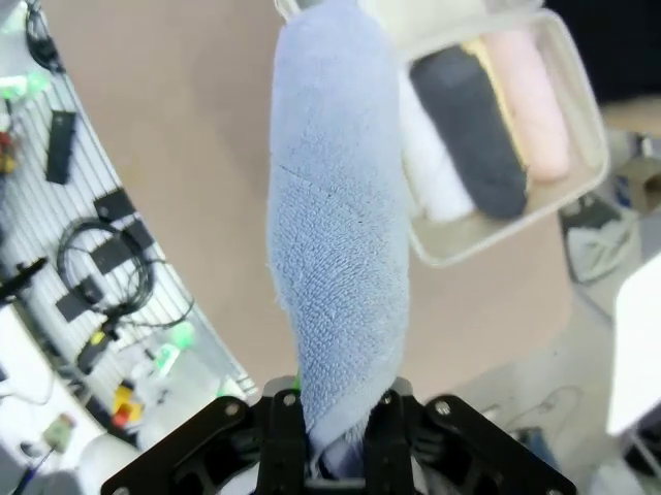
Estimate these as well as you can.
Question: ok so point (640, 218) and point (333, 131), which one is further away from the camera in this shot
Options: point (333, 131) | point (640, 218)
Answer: point (640, 218)

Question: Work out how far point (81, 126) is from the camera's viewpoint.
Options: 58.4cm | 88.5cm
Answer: 58.4cm

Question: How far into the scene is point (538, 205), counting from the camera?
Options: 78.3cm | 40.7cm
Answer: 40.7cm

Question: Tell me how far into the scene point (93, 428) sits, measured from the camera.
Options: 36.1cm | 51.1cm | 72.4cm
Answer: 72.4cm

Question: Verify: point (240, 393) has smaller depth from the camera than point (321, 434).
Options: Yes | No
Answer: No

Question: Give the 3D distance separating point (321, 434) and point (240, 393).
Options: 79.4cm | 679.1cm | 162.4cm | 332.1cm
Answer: 79.4cm

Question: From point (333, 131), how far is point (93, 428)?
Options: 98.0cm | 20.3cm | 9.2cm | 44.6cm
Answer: 98.0cm

